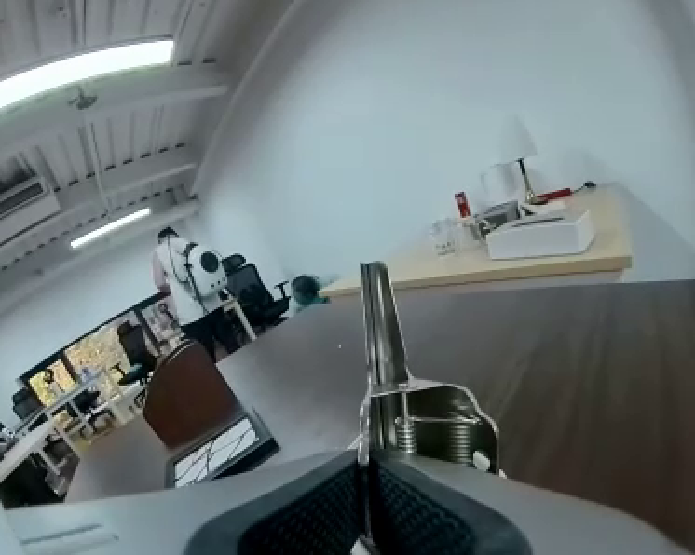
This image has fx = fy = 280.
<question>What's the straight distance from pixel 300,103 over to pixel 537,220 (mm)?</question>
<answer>2036 mm</answer>
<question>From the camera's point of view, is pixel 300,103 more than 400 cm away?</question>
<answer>No</answer>
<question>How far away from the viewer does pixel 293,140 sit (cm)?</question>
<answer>222.5 cm</answer>
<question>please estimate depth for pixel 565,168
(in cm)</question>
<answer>106.7 cm</answer>
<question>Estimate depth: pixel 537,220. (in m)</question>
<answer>0.550 m</answer>
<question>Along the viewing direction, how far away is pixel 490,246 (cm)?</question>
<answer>60.4 cm</answer>
